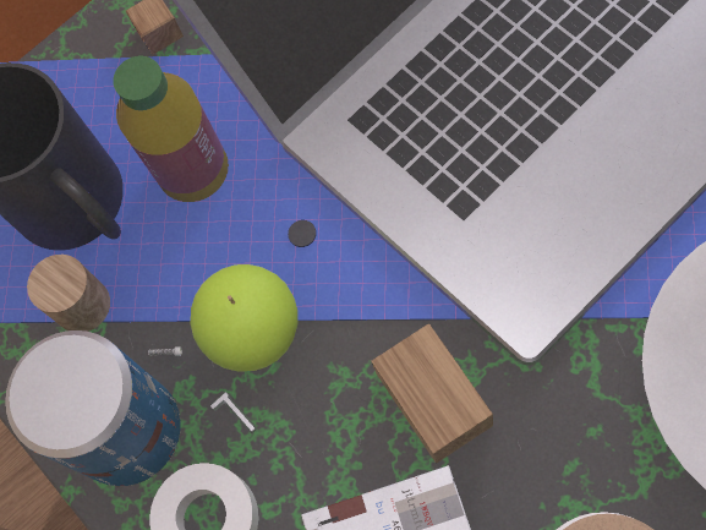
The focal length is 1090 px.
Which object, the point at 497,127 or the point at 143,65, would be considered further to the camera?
the point at 497,127

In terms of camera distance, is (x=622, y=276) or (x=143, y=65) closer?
(x=143, y=65)

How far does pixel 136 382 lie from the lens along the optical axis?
624 millimetres

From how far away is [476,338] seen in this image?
708mm

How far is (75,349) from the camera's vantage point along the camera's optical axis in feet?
2.038

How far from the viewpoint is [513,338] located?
69.1 cm

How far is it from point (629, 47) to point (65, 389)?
0.437m

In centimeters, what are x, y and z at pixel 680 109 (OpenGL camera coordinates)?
(21.9, 10.4, -73.1)

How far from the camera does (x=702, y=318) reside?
68.3 cm

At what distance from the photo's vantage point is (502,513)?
2.191 ft

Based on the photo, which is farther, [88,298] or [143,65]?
[88,298]

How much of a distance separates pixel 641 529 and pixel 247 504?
0.253 metres

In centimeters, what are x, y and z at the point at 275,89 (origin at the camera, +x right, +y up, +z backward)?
(-5.2, 11.8, -74.1)

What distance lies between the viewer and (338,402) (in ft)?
2.312

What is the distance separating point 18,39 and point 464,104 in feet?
1.787

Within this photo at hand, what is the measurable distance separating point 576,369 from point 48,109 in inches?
15.34

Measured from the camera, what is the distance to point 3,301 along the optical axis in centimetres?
75.7
